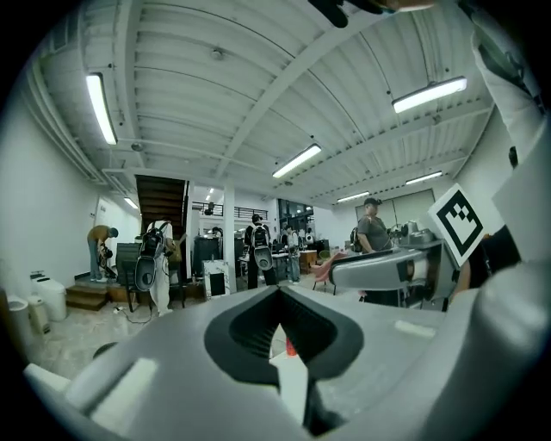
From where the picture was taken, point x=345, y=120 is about 1.56 metres away.
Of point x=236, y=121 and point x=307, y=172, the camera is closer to point x=236, y=121.
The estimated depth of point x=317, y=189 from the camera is 4.22 metres.
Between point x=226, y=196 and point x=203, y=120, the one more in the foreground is point x=203, y=120.
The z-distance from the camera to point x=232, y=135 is 1.86 metres.
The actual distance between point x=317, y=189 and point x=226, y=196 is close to 2.89 metres.
